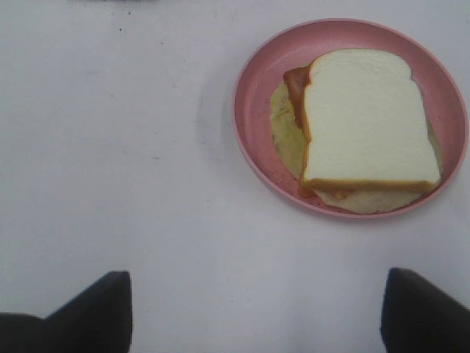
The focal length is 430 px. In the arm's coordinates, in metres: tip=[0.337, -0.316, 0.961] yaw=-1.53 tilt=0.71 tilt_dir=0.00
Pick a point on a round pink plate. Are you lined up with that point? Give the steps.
Round pink plate: at (259, 77)
Going straight down, the gripper lands at: (239, 327)
Gap right in the image: about 0.016 m
Gap up in the image: about 0.230 m
Image right, in the arm's axes = (cos(yaw), sin(yaw)) = (cos(-1.53), sin(-1.53)) = (0.041, -0.999)
Image up, in the arm's axes = (-sin(yaw), cos(yaw)) = (0.999, 0.041)
Move = gap right * image right + gap up * image up = 0.016 * (0.041, -0.999) + 0.230 * (0.999, 0.041) = (0.230, -0.007) m
Goal = tip + move = (0.337, -0.316) + (0.230, -0.007) = (0.567, -0.323) m
Length of the move = sqrt(0.230^2 + (-0.007)^2) = 0.230 m
Lined up (within 0.02 m)? 0.230 >= 0.02, so no
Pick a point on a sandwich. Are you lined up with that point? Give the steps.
Sandwich: at (364, 119)
Going straight down, the gripper lands at: (239, 327)
Gap right in the image: about 0.101 m
Gap up in the image: about 0.163 m
Image right, in the arm's axes = (cos(yaw), sin(yaw)) = (cos(-1.53), sin(-1.53)) = (0.041, -0.999)
Image up, in the arm's axes = (-sin(yaw), cos(yaw)) = (0.999, 0.041)
Move = gap right * image right + gap up * image up = 0.101 * (0.041, -0.999) + 0.163 * (0.999, 0.041) = (0.167, -0.094) m
Goal = tip + move = (0.337, -0.316) + (0.167, -0.094) = (0.504, -0.410) m
Length of the move = sqrt(0.167^2 + (-0.094)^2) = 0.192 m
Lined up (within 0.02 m)? 0.192 >= 0.02, so no
